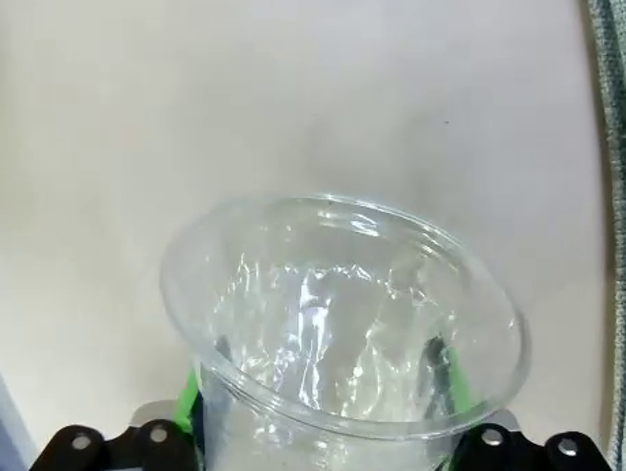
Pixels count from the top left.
Could you check if the surface at (x=173, y=134) is closer to the camera than 0.07 m? Return a boolean. false
Identify whichever of the surface at (x=623, y=71) and the surface at (x=96, y=180) lies farther from the camera. the surface at (x=96, y=180)
Which is nearer to the camera, would you say: the surface at (x=476, y=68) or the surface at (x=105, y=270)? the surface at (x=476, y=68)
quick q: the surface at (x=509, y=49) under 0.3 m from the cam? Return a boolean. true
Can you tell how far the surface at (x=293, y=260) is from the camera? 0.146 m
